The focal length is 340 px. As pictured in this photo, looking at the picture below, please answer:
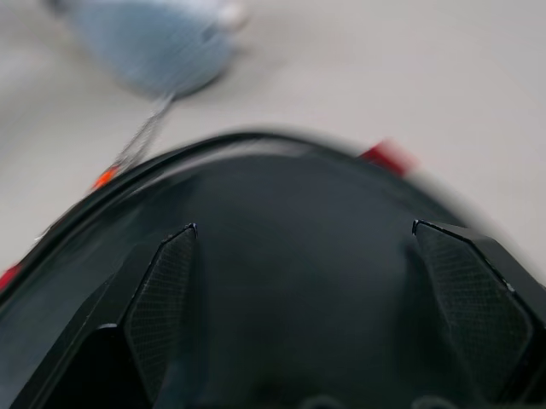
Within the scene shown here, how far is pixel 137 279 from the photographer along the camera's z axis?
6.8 cm

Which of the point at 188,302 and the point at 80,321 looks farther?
the point at 188,302

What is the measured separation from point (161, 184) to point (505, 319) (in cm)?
11.6

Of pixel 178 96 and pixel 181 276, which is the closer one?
pixel 181 276

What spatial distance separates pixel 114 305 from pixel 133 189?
0.079 m

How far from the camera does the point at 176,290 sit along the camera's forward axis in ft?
0.287

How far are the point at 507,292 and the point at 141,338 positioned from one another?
0.071 metres

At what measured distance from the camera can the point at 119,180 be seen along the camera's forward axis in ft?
0.445

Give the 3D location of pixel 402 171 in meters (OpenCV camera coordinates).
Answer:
(0.051, -0.012, 0.128)

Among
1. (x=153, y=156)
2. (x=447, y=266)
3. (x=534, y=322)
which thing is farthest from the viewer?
(x=153, y=156)

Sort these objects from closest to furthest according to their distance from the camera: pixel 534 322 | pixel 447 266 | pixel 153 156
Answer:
pixel 534 322, pixel 447 266, pixel 153 156

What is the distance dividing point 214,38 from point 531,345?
171mm

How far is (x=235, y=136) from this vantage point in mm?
154

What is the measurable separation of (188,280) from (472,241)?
71 mm

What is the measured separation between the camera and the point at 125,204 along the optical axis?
13.0 centimetres

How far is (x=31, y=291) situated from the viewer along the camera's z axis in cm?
11.5

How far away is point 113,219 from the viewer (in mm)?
127

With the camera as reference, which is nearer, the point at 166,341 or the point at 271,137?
the point at 166,341

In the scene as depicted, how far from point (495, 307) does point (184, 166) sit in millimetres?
111

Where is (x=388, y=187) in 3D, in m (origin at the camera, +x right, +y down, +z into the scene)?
(0.044, -0.006, 0.122)

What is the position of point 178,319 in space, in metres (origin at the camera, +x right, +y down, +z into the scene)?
(-0.023, 0.030, 0.088)

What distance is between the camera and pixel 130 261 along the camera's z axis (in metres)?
0.074

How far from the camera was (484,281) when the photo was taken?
7.1cm
